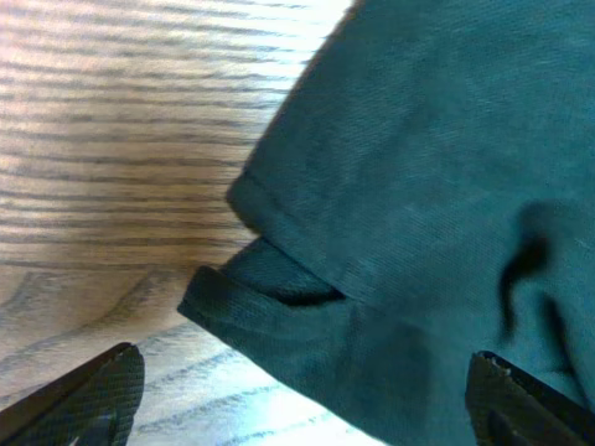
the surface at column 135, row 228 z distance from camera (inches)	4.3
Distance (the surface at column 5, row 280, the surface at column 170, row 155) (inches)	2.2
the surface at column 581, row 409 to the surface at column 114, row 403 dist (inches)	3.4
